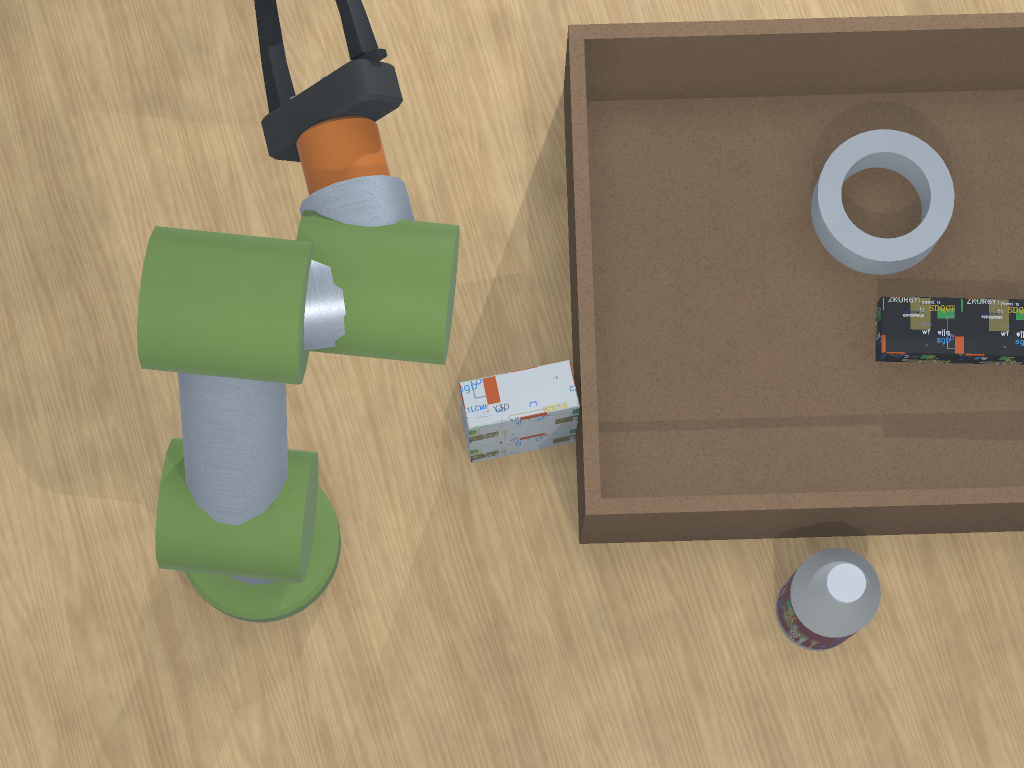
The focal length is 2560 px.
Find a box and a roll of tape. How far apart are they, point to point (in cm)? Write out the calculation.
Box: at (519, 411), depth ≈ 201.2 cm
Roll of tape: at (897, 159), depth ≈ 218.7 cm
Gap across the image ≈ 38.8 cm
Depth gap = 218.7 - 201.2 = 17.5 cm
Total distance = √(gap across the image² + depth gap²) = √(38.8² + 17.5²) = 42.6 cm
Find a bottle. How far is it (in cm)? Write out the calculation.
Pixel: (828, 599)
Edge pixels: (797, 569), (858, 630)
Apparent size = √((858 - 797)² + (630 - 569)²) = 86 px
Physical size ≈ 6.8 cm
Depth = focal length · physical size / apparent size = 2560 · 6.8 / 86 = 202.4 cm
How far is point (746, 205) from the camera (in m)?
2.212
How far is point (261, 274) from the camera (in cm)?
174.0
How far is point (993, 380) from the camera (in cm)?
218.3
